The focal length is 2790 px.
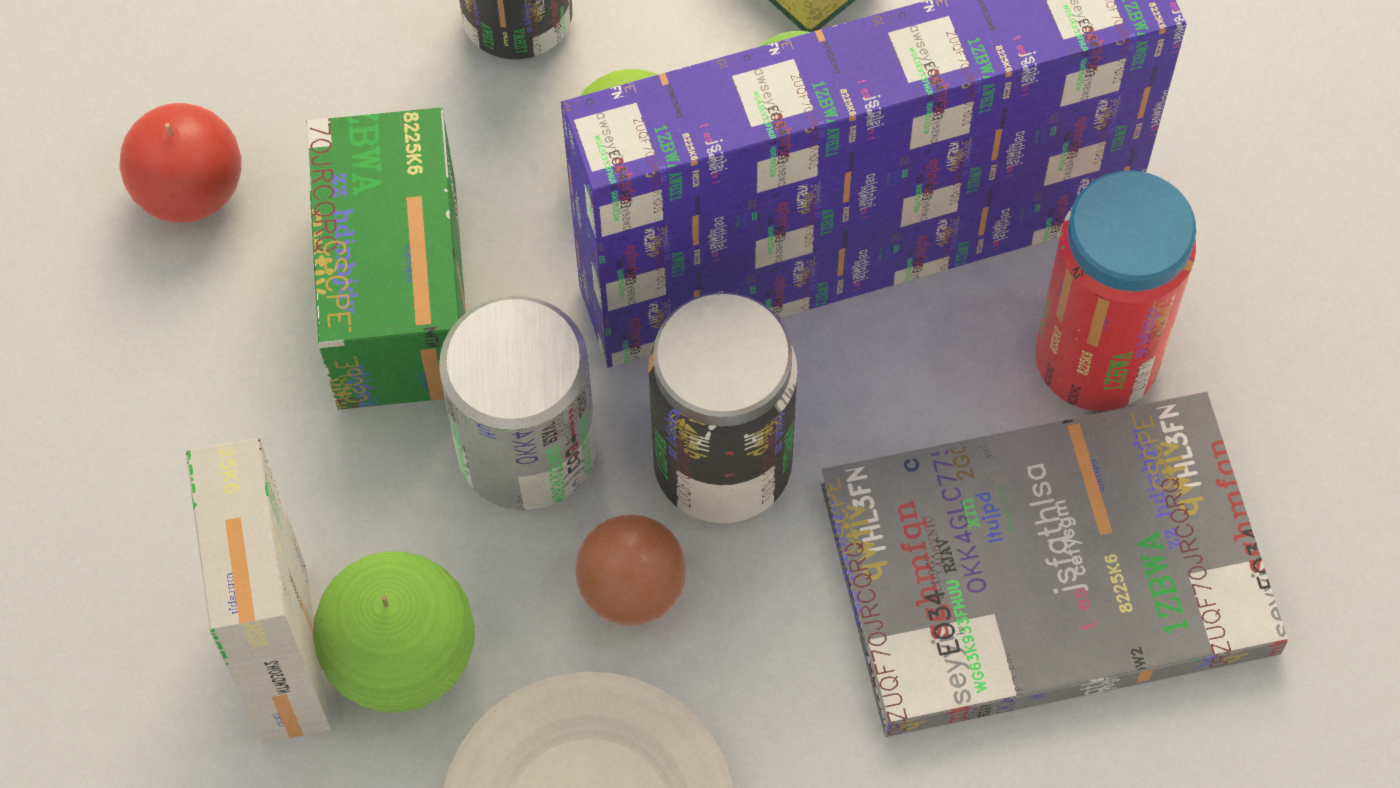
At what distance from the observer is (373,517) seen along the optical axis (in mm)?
1469

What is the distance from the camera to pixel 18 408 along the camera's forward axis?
149.7cm

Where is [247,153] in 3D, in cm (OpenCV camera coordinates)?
(-25.3, -13.5, 156.4)

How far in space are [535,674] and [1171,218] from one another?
1.296 ft

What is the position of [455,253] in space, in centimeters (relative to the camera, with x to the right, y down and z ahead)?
(-12.8, -7.3, 146.1)

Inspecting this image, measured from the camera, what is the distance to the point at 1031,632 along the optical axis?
141.7 cm

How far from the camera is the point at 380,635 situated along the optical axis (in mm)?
1363

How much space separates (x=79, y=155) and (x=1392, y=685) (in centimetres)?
76.8

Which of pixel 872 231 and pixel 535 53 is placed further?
pixel 535 53

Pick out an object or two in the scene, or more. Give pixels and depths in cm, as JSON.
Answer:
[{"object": "jar", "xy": [722, 407], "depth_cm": 134.7}]

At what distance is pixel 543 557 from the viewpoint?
1458 millimetres

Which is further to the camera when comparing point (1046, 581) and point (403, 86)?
point (403, 86)

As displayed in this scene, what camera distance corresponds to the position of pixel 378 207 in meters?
1.457

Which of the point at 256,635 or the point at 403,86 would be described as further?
the point at 403,86

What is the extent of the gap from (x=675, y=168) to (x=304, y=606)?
0.289 meters

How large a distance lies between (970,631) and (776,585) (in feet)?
0.345

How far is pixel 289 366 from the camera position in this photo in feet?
4.944

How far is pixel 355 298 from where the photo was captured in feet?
4.704
